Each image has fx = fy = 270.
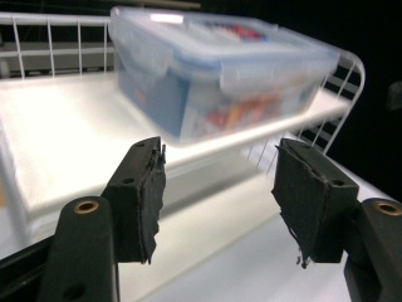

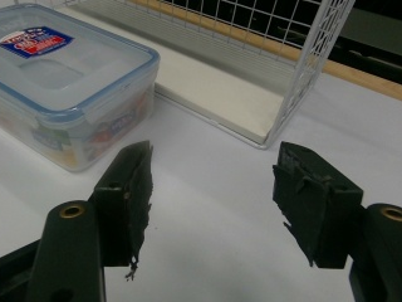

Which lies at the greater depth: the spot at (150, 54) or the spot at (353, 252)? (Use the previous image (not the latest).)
the spot at (150, 54)
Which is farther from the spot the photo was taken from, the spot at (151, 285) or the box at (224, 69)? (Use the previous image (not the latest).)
the spot at (151, 285)
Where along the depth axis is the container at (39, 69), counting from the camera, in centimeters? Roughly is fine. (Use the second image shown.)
21 cm
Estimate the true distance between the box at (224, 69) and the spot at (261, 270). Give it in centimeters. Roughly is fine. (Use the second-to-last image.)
28 cm
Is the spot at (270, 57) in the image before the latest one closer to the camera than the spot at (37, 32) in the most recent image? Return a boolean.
true
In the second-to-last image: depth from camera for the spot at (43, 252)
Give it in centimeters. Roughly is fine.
6 cm
